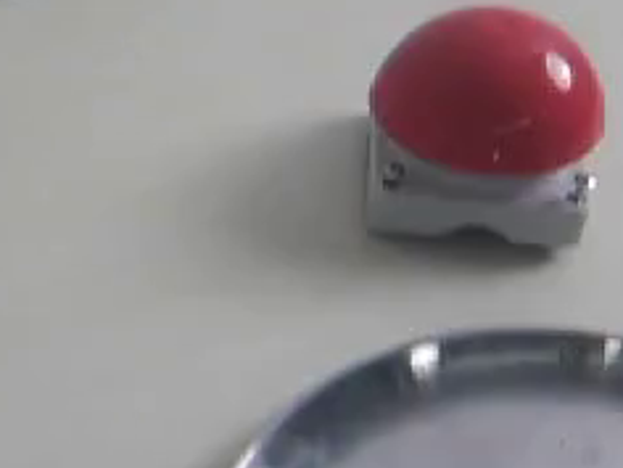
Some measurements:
Query: In this image, is the red button at 492,93 narrower than 50 mm?
(1) Yes
(2) No
Result: 2
Query: For this image, determine the depth of the red button at 492,93.
(1) 979 mm
(2) 492 mm
Result: 2
